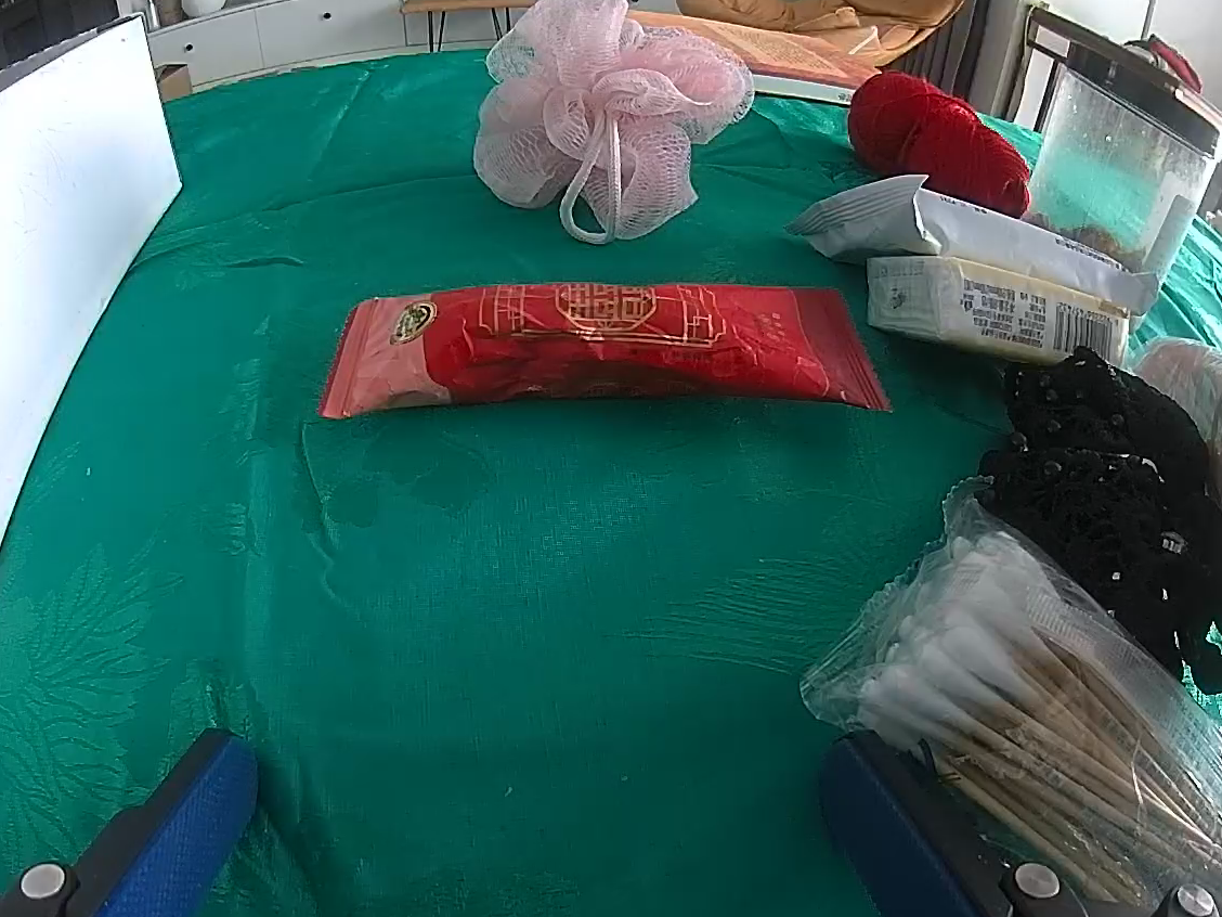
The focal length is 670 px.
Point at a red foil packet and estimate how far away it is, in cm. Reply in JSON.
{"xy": [505, 339], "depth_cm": 14.1}
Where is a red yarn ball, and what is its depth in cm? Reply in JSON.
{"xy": [908, 125], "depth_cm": 23.2}
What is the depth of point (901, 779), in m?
0.084
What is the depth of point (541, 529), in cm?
13.7
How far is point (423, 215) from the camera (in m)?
0.223
